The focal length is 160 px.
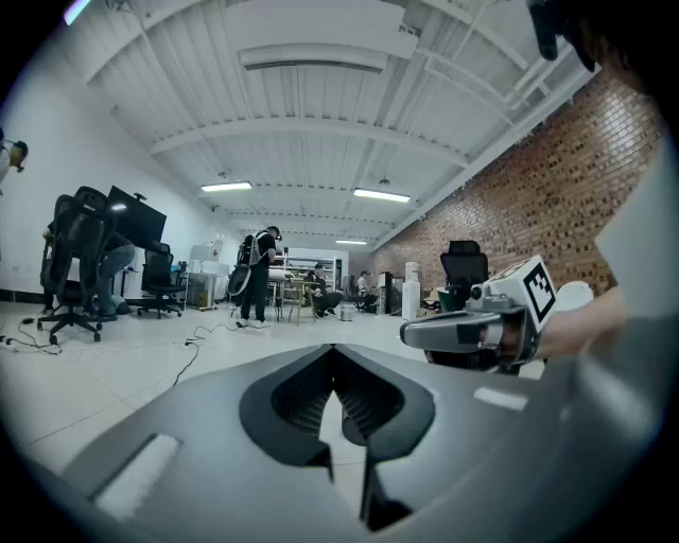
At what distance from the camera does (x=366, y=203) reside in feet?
13.186

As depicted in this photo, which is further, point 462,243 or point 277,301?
point 277,301

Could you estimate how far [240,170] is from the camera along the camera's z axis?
276.5 cm

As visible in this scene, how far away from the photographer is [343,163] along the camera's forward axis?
2709 mm

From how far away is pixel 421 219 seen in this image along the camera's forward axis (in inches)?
139.15

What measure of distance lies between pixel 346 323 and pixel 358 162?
3005 mm

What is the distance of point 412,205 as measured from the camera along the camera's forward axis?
3.785 meters

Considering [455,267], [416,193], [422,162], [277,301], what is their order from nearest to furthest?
[455,267] → [422,162] → [416,193] → [277,301]

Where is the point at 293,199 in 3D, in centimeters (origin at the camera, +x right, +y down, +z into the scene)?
(-111.6, -188.5, 402.9)

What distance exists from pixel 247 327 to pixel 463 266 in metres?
2.707

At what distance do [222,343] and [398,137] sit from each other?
11.120ft

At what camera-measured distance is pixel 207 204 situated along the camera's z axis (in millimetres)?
3653

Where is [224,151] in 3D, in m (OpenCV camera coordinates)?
(-2.035, -2.196, 2.196)

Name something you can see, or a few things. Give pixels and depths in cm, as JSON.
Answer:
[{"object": "standing person", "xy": [258, 274], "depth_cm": 217.1}]

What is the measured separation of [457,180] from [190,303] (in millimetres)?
6258

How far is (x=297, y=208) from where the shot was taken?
4.444 metres

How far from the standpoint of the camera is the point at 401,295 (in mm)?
3907

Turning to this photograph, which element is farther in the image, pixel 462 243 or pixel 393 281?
pixel 393 281
